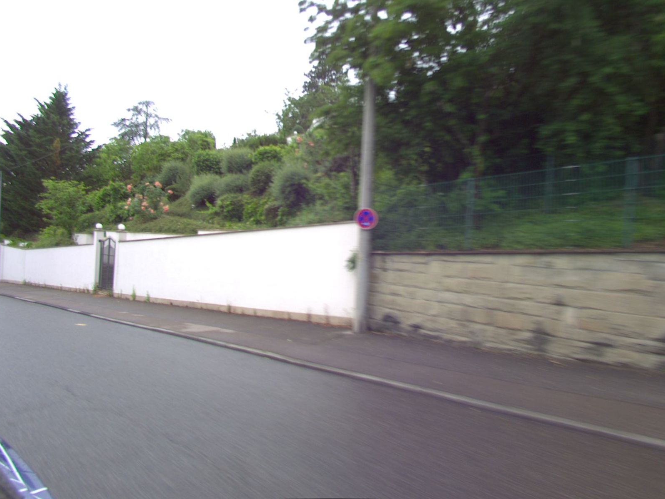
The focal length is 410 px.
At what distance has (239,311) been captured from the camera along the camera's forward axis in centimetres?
1173

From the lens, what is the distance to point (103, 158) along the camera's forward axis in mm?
40319

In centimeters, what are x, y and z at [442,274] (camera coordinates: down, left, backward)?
(44, -202, -761)

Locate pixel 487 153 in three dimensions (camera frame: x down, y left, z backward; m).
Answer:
(-2.02, -3.37, -8.96)

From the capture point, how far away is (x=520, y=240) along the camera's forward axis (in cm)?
721

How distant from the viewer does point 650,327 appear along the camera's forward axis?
5559 mm

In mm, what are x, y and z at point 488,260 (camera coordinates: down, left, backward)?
(179, -2666, -7052)

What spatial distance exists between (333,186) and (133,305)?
8.60 metres

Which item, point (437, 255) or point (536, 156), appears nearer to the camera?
point (437, 255)

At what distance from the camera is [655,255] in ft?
18.3

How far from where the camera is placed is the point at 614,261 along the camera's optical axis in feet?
19.3

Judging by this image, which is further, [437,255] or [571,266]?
[437,255]

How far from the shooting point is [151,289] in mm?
15316

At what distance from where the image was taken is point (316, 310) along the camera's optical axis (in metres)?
9.83

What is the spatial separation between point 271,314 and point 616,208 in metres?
7.76

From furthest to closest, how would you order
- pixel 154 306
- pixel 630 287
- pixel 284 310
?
pixel 154 306
pixel 284 310
pixel 630 287

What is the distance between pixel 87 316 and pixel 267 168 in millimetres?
9048

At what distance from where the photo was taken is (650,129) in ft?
27.5

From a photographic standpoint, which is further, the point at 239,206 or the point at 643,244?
the point at 239,206

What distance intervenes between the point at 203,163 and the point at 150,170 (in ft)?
20.7

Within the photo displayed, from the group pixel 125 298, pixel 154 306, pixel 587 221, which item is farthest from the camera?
pixel 125 298

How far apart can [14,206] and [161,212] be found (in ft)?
60.0

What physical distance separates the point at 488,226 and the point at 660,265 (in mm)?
2938
